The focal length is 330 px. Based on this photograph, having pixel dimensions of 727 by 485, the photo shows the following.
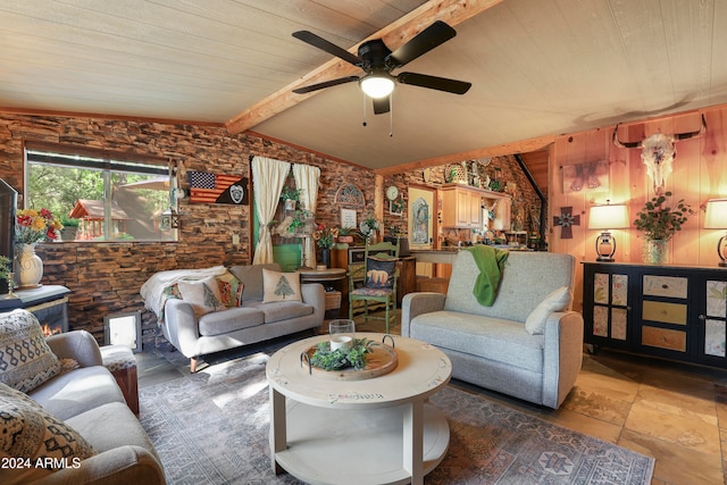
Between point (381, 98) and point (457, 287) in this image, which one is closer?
point (381, 98)

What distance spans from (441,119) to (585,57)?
1490 millimetres

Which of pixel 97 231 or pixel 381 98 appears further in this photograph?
pixel 97 231

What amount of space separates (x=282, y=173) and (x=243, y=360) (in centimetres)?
259

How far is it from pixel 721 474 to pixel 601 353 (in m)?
1.80

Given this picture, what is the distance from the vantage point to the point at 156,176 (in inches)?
148

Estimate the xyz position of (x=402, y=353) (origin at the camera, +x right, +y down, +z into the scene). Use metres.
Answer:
(0.23, 0.66, 1.94)

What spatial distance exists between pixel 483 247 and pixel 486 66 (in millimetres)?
1543

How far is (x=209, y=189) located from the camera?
4000 millimetres

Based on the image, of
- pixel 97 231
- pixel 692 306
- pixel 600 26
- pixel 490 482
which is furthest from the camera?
pixel 97 231

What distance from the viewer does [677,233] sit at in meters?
3.26

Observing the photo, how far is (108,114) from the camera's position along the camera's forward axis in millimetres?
3334

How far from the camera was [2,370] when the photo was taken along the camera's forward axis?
1421 millimetres

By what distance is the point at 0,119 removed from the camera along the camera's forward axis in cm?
284

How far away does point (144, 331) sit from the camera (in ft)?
11.7

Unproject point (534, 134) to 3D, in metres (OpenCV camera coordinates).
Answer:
(2.09, -1.32, 3.98)

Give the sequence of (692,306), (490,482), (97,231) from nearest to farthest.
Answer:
(490,482) → (692,306) → (97,231)

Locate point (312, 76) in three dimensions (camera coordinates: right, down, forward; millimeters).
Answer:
(-444, -1458, 2857)

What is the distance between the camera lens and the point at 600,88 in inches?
110

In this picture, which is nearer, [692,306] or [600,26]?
[600,26]

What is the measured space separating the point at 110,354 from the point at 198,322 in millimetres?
898

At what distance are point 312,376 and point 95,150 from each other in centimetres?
340

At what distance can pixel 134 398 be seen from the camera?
206cm
